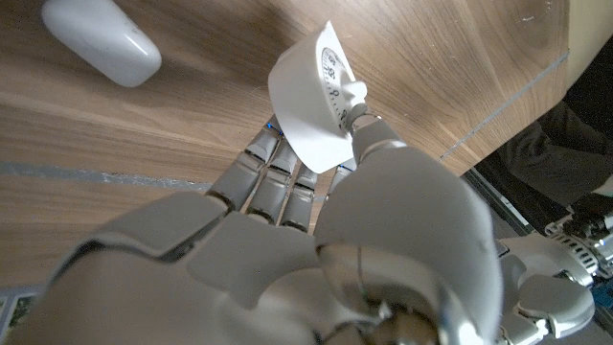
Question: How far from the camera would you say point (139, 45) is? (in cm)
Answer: about 16.6 centimeters

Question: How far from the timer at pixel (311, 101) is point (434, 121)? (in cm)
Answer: about 39.9 centimeters

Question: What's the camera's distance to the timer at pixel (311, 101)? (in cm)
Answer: about 11.4 centimeters

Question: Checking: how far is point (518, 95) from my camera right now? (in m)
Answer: about 0.469 meters

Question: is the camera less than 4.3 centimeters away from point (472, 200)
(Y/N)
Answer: N

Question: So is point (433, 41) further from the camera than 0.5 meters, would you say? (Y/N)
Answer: N

